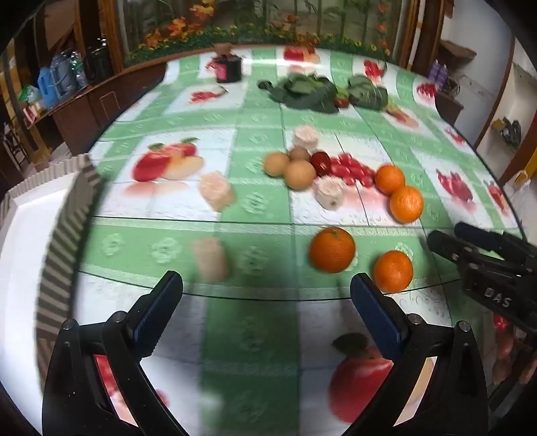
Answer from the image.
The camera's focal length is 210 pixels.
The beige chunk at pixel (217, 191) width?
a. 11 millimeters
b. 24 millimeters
b. 24 millimeters
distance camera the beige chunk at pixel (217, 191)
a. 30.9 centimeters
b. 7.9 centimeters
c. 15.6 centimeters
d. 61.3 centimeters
c. 15.6 centimeters
